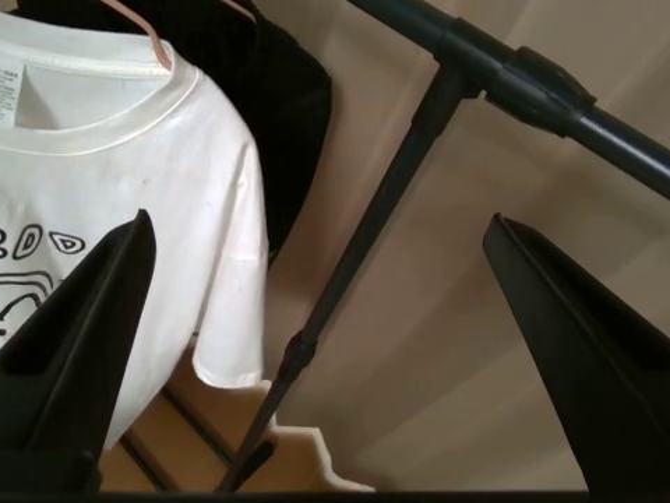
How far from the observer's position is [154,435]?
43.70 inches

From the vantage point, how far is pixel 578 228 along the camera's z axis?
55.1 centimetres

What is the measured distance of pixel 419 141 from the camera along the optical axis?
30.9 centimetres

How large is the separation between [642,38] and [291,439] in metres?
1.146

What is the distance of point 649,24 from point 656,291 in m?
0.271

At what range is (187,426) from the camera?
3.770ft

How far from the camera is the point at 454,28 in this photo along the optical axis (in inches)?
10.31

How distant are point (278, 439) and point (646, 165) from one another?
116.9 cm

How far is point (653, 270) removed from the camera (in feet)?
1.686

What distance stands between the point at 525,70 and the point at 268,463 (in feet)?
3.831

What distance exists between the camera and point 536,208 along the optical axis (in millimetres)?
581

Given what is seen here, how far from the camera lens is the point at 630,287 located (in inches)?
21.22

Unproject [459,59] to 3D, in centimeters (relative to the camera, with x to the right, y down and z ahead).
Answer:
(7.0, -10.9, 26.3)

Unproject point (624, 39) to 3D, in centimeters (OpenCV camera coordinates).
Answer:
(26.1, -19.2, 43.6)

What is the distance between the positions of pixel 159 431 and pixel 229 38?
101.2 centimetres

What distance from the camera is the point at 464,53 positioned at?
0.856ft

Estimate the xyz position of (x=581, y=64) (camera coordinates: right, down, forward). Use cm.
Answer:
(23.8, -18.1, 46.3)
